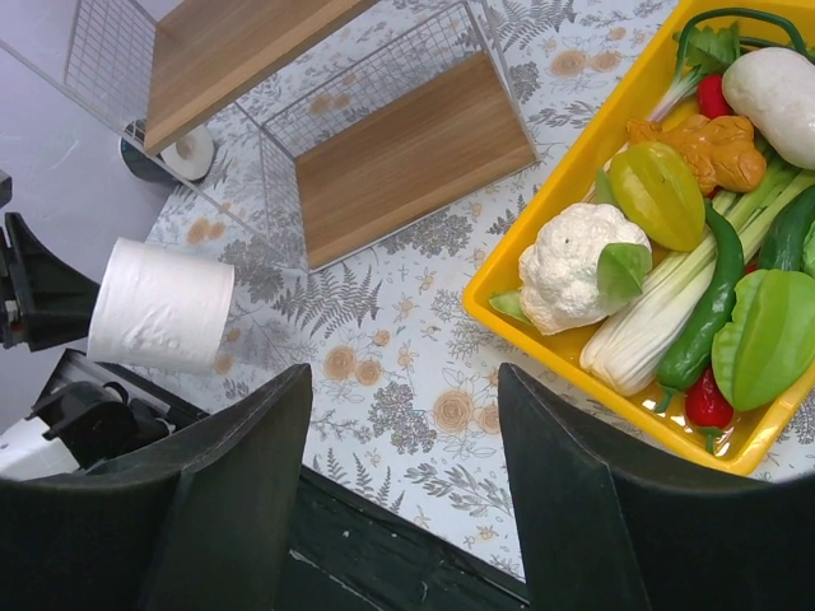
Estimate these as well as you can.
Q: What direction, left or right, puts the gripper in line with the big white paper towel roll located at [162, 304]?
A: left
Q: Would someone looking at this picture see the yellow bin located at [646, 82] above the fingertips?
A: Yes
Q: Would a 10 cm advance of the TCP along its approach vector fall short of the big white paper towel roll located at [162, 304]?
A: Yes
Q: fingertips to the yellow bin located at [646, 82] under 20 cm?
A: No
